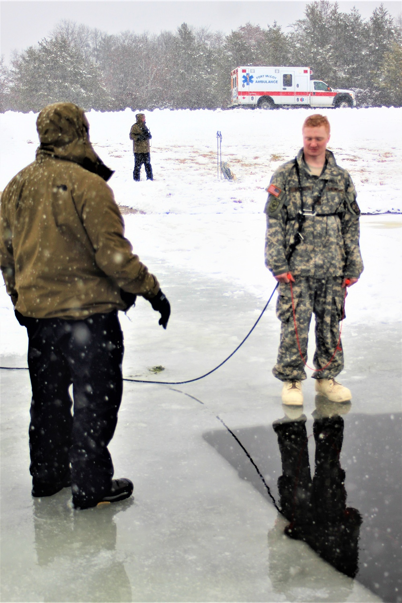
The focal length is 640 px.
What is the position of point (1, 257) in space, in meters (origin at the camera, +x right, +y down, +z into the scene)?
(-0.91, -0.20, 2.93)

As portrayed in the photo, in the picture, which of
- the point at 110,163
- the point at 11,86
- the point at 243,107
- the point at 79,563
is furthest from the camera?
the point at 11,86

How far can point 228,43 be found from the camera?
54.5m

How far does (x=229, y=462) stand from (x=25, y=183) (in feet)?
5.68

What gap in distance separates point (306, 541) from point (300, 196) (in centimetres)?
205

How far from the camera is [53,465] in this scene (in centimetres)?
299

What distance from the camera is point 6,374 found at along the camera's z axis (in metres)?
4.73

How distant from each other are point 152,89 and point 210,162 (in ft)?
119

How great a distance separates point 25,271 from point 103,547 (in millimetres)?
1187

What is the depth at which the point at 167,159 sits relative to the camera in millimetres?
21969

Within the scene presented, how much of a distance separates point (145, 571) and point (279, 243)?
6.96 ft

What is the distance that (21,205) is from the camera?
8.89 feet

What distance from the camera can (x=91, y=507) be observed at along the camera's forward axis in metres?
2.92

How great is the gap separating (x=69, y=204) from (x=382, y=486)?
195 centimetres

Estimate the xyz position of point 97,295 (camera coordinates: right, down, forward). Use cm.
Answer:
(-43, -3, 271)

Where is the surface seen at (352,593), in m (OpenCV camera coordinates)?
(0.54, 1.04, 2.29)

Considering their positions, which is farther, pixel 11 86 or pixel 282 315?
pixel 11 86

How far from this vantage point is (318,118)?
379 centimetres

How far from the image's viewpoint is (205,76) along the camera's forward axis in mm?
54469

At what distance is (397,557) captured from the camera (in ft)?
8.17

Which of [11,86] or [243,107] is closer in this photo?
[243,107]

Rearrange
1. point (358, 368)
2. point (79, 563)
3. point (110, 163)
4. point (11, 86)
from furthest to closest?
point (11, 86) → point (110, 163) → point (358, 368) → point (79, 563)

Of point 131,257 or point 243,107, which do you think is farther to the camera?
point 243,107
